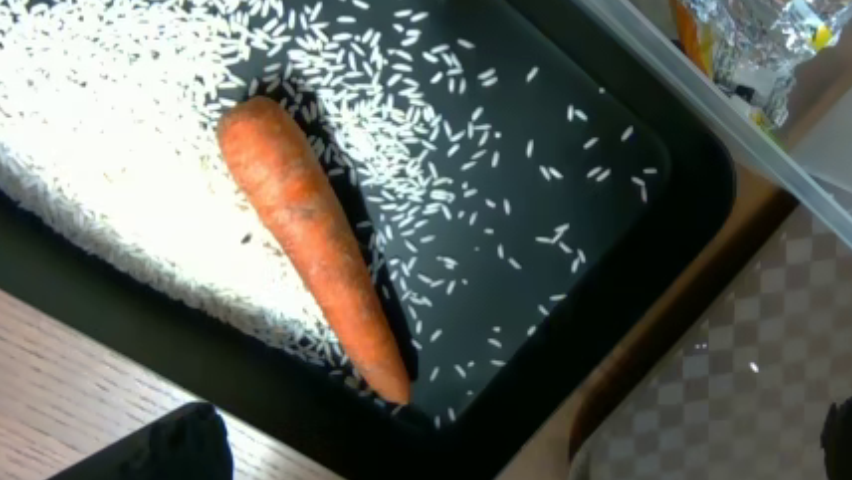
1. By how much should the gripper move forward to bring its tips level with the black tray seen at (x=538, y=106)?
17.6 cm or so.
